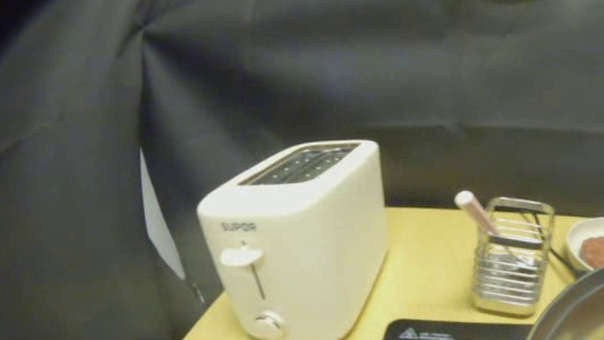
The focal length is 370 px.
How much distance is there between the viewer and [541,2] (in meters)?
0.44

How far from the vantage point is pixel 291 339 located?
32.8cm

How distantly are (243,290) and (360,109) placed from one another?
39.3 cm

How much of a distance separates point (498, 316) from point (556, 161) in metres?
0.34

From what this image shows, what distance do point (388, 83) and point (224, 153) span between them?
1.144 feet

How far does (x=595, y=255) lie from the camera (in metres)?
0.34

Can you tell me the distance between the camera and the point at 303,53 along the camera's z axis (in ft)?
2.03

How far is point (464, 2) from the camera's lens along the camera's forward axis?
1.621 ft

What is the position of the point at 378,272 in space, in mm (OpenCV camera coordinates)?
(94, 146, 430)

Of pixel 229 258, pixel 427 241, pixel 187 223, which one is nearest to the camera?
pixel 229 258

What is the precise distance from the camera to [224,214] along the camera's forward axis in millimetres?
311

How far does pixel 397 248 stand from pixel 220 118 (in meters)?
0.46

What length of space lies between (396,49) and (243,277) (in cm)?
45.0

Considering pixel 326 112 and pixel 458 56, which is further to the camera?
pixel 326 112

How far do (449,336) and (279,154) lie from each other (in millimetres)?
309

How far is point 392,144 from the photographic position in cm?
59.4

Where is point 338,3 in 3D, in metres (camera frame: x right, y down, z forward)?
(0.025, -0.331, 0.575)

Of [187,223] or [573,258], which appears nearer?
[573,258]

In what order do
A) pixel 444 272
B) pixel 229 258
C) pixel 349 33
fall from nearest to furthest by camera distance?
pixel 229 258, pixel 444 272, pixel 349 33

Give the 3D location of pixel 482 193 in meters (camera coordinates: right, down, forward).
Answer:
(0.303, 0.039, 0.551)

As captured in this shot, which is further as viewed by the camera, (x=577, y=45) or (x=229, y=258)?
(x=577, y=45)

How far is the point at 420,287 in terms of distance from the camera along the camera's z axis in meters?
0.38

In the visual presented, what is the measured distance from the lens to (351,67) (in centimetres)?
59.1
